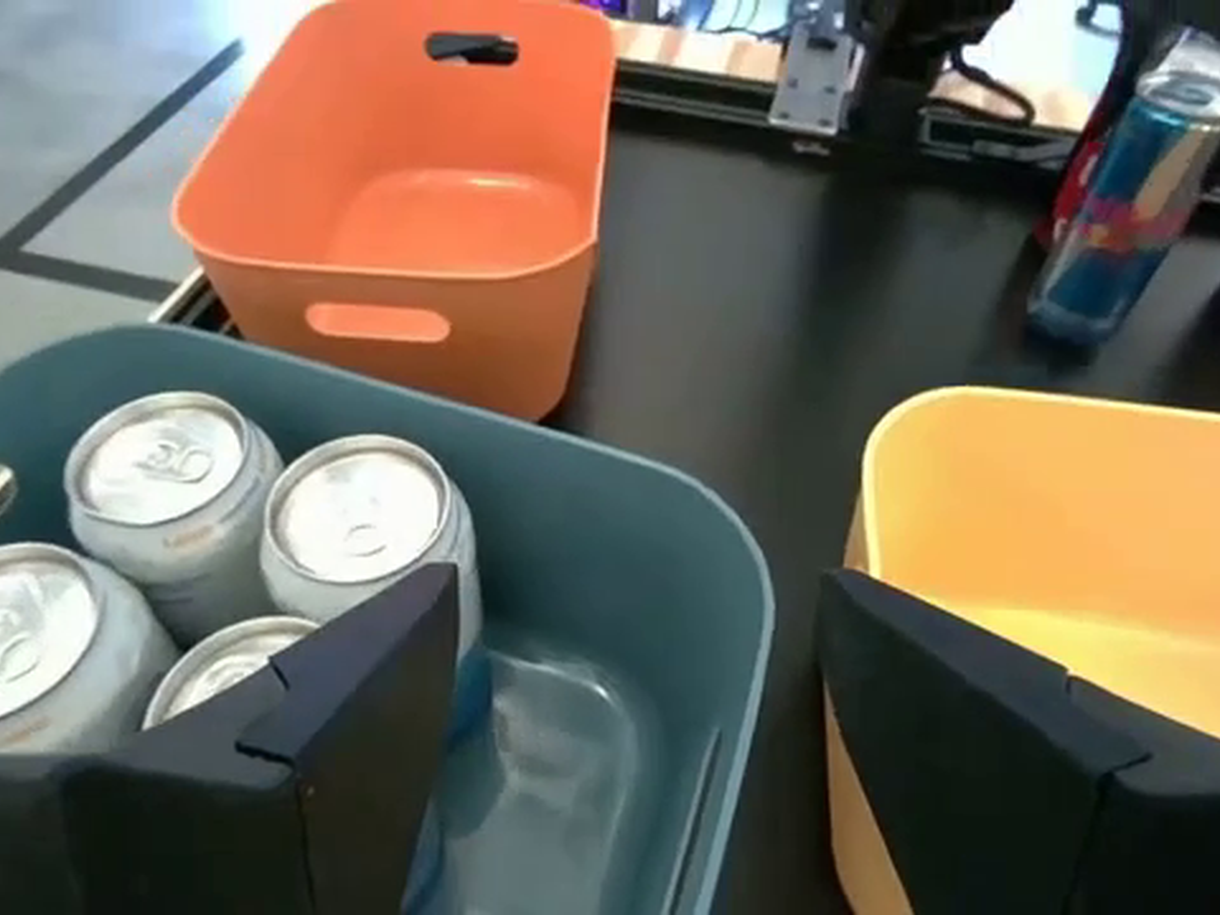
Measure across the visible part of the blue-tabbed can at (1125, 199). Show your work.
True size ≈ 5.1 cm
Edge pixels: (1093, 180), (1180, 231)
Size in the image = √((1180 - 1093)² + (231 - 180)²) = 101 px
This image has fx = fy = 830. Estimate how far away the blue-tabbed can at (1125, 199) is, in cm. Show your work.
Depth = focal length · true size / size in the image = 830 · 5.1 / 101 = 41.9 cm
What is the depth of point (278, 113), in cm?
44.4
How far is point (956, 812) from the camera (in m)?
0.076
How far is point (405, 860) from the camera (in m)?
0.084
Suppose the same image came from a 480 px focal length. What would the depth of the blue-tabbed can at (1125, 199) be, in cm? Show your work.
Depth = focal length · true size / size in the image = 480 · 5.1 / 101 = 24.2 cm
